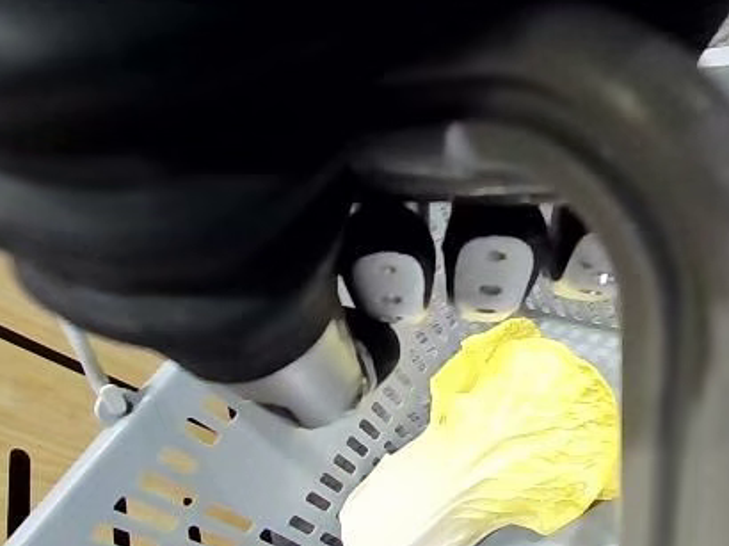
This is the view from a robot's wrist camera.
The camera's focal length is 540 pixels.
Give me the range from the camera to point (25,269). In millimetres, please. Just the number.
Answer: 63
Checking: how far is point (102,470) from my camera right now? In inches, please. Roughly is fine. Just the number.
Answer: 9
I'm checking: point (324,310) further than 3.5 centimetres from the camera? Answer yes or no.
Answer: Yes
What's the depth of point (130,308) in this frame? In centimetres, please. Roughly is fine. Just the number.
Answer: 6
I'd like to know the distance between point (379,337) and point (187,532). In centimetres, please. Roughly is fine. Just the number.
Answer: 20
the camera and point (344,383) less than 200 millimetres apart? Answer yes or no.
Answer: Yes
